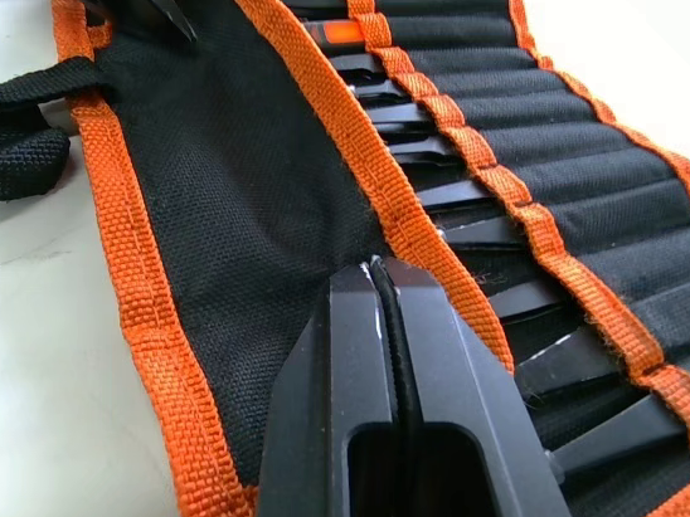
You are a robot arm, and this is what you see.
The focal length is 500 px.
If I'm looking through this camera, how far away is the tweezers located at (475,188)?
A. 13.3cm
B. 22.1cm
-> A. 13.3cm
Of the point at (607,100) and the point at (231,345), is the latter farther from the camera?
A. Yes
B. No
-> B. No
Of the point at (618,133) and the point at (462,301), which sits deeper in the scene?
A. the point at (618,133)
B. the point at (462,301)
-> A. the point at (618,133)
Check whether the distance from the camera to the point at (633,306) exceeds 8cm.
A. No
B. Yes
-> B. Yes
Give me the range from the camera to the point at (404,372).
A. 6.4cm
B. 3.6cm
-> A. 6.4cm
